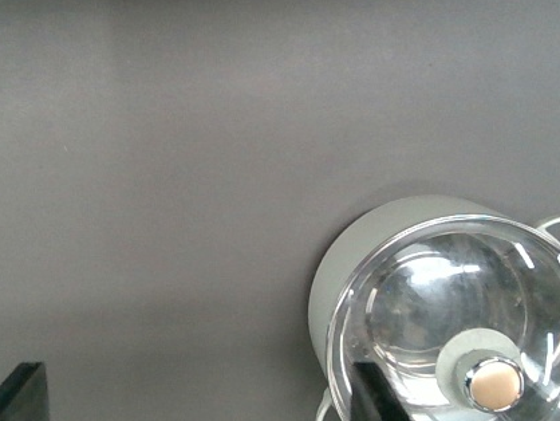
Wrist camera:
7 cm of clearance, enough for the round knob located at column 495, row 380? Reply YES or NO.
YES

